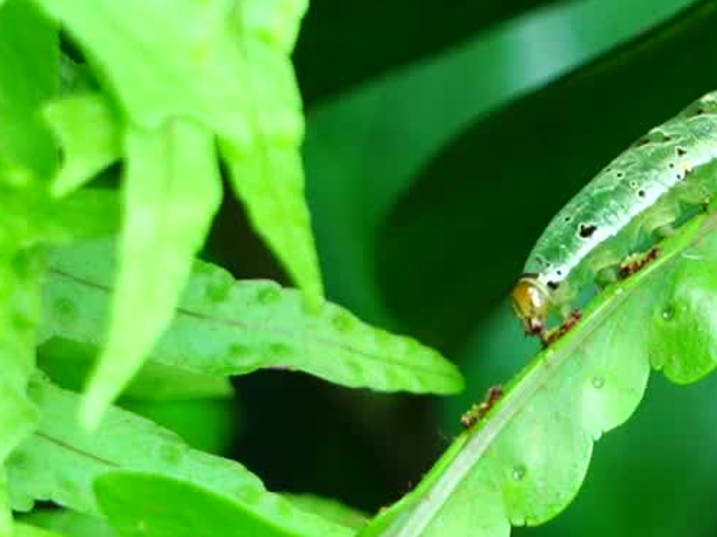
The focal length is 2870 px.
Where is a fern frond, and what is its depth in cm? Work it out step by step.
Pixel: (245, 331)
Endpoints: (49, 286), (463, 383)
Span in pixels = √((463 - 49)² + (383 - 286)²) = 425 px
Actual span ≈ 2.5 cm
Depth = focal length · actual span / span in pixels = 2870 · 2.5 / 425 = 16.9 cm
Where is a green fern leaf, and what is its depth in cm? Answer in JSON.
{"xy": [574, 413], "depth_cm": 16.7}
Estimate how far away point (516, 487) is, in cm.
16.6
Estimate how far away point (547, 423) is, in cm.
16.7
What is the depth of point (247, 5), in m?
0.15
